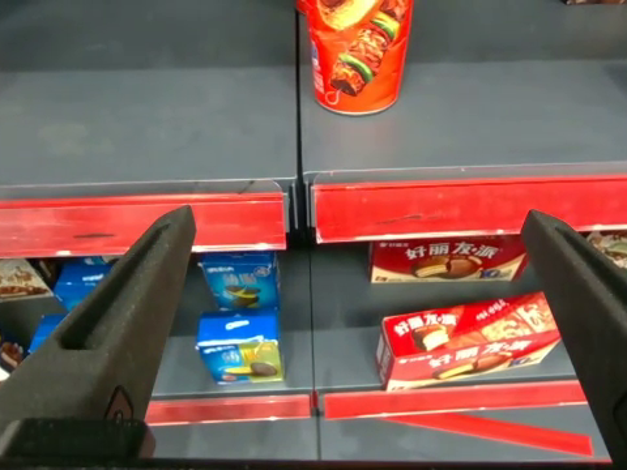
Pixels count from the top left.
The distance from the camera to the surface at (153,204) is 29 centimeters.
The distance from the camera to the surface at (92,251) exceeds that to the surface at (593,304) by 21 centimeters.
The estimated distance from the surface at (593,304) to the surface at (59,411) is 11 centimeters.
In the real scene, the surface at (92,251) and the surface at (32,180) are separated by 6 centimeters, point to point.
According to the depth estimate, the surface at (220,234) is 32 centimeters from the camera.
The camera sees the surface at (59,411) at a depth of 7 centimeters.
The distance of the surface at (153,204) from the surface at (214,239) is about 5 centimeters.
